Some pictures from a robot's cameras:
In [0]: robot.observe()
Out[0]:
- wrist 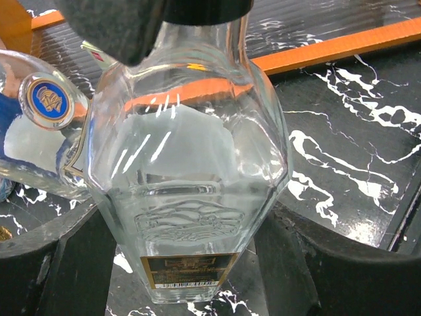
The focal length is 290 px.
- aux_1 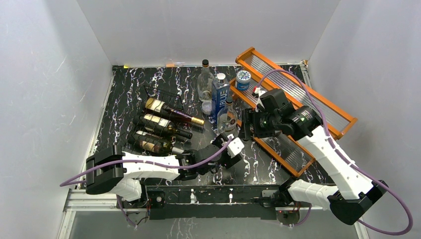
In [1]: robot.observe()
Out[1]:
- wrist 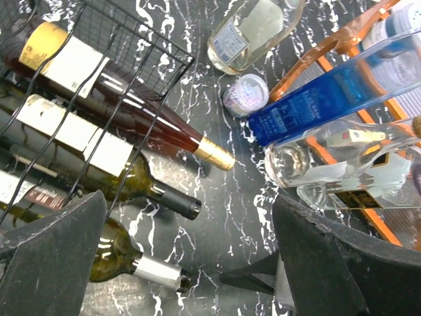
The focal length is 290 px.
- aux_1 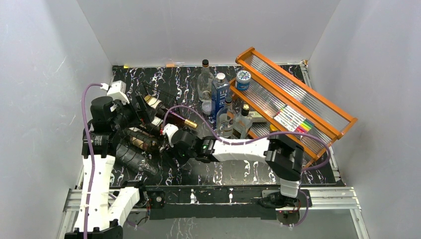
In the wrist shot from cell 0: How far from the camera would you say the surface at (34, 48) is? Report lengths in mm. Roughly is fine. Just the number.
383
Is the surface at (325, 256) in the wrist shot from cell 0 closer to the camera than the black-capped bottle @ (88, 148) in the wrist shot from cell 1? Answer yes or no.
yes
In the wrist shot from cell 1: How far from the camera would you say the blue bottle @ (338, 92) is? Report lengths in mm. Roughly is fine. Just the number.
364
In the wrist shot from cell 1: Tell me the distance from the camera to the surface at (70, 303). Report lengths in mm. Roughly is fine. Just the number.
104
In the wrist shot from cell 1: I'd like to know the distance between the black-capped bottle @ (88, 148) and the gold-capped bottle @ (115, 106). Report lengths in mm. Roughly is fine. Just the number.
69
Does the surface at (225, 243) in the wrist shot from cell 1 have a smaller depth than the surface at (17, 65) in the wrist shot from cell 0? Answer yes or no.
no
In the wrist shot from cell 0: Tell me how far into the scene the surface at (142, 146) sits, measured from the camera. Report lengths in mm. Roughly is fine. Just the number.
85
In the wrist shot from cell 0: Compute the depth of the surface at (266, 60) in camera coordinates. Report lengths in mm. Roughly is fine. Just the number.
298
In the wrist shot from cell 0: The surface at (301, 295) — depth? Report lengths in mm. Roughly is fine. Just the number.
87
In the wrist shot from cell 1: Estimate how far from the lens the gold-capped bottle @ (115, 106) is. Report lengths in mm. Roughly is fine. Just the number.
344
